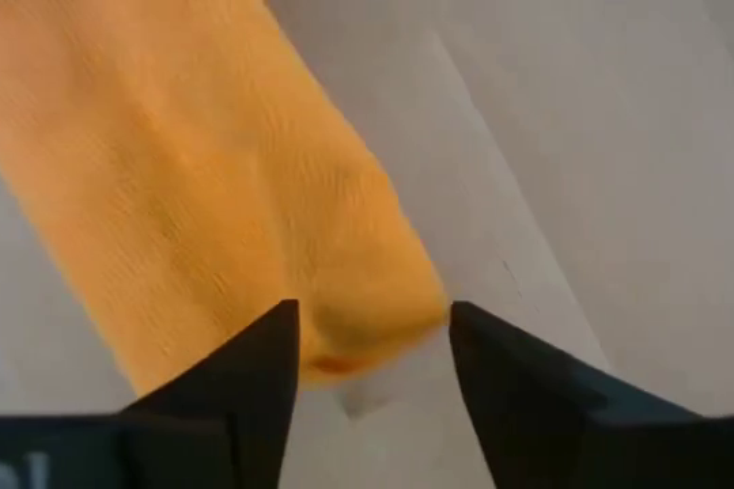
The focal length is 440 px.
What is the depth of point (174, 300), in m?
0.15
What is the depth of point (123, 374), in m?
0.16
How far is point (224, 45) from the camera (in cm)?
13.5
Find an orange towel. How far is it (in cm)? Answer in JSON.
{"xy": [190, 170], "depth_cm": 14.3}
